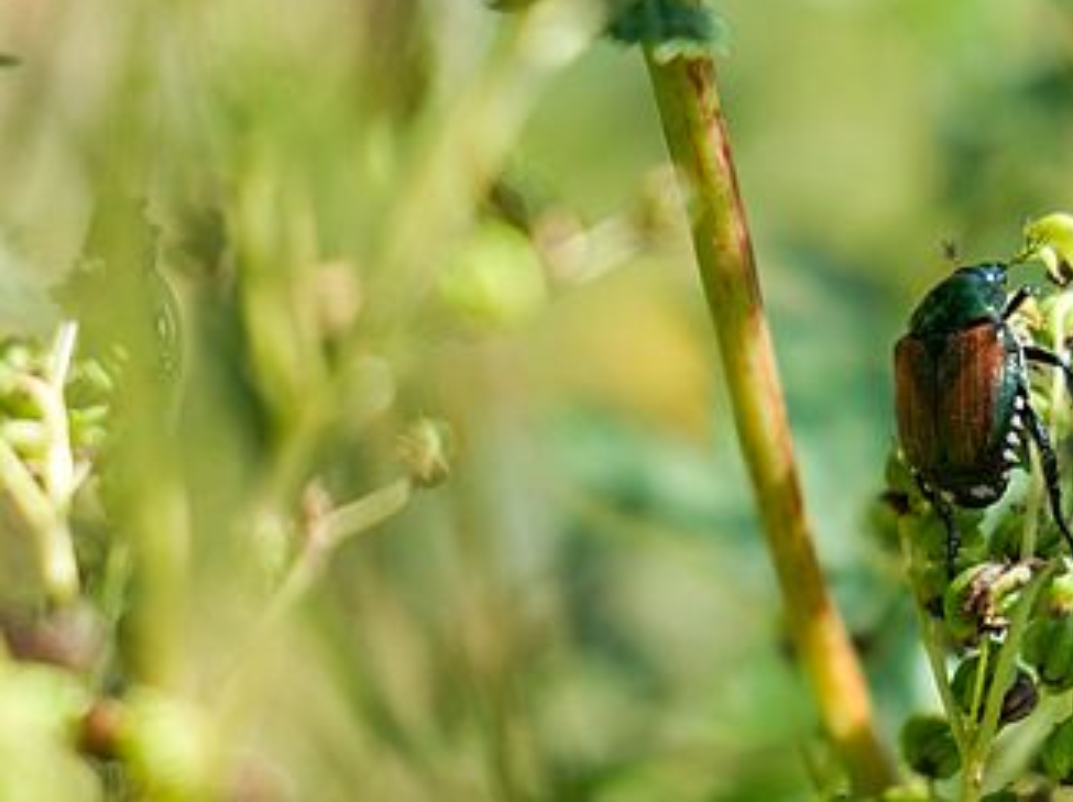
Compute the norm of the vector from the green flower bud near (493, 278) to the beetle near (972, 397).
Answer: about 0.032 metres
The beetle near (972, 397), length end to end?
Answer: about 0.013 metres
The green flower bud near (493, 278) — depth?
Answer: about 0.203 metres
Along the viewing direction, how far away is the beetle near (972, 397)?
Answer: about 0.181 metres
